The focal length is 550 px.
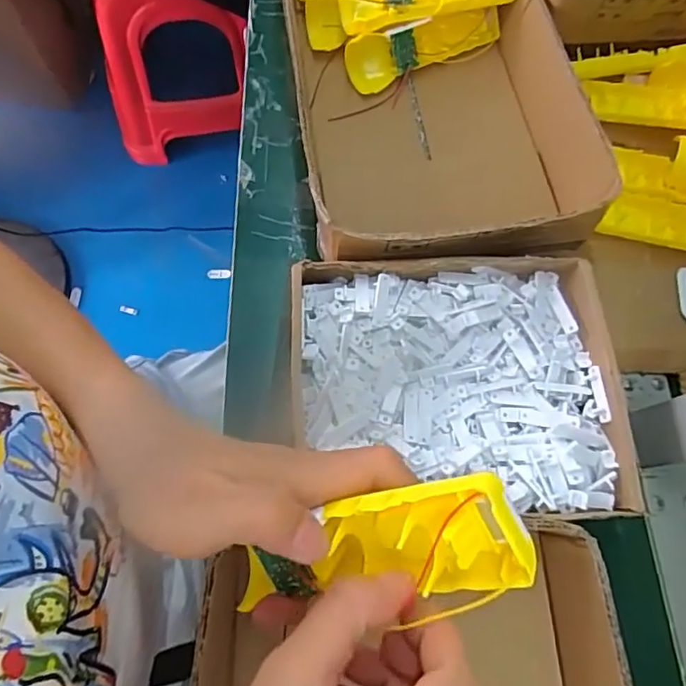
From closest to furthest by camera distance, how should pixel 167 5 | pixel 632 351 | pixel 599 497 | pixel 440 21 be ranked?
1. pixel 599 497
2. pixel 632 351
3. pixel 440 21
4. pixel 167 5

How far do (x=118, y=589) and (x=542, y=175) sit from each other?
0.444 meters

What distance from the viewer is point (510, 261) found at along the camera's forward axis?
38.0cm

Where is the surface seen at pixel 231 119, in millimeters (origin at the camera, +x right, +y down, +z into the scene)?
(-253, -514, 1194)

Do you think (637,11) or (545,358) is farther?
(637,11)

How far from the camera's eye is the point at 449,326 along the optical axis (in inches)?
15.48

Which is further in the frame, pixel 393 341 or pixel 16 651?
pixel 393 341

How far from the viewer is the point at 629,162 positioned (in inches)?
18.59

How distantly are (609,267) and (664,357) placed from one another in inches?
3.36

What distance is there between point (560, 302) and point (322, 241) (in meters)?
0.177

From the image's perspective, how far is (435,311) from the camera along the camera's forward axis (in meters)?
0.393

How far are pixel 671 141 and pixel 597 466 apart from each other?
0.323 metres

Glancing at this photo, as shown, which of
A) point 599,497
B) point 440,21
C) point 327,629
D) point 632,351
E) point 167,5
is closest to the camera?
point 327,629

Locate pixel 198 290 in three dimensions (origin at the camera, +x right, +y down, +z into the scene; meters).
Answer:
(-0.326, -0.130, 1.247)

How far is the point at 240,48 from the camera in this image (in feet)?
3.519

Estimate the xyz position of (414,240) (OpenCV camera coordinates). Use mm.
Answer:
(50, -72, 368)

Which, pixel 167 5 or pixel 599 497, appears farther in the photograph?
pixel 167 5

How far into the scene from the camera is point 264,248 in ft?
1.509

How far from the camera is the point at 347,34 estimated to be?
0.478m

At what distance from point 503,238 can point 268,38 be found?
13.44 inches

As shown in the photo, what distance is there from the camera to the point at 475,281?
1.306 feet

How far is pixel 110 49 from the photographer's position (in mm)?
1056
